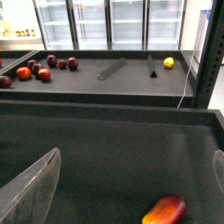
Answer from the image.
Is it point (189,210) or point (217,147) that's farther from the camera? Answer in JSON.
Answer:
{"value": "point (217,147)"}
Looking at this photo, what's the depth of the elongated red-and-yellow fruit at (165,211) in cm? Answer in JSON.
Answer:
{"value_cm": 42.4}
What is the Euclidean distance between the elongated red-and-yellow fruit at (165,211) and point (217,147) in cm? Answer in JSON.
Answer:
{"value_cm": 37.2}
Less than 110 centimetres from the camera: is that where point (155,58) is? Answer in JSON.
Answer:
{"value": false}
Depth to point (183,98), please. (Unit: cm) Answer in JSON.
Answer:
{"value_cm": 82.6}
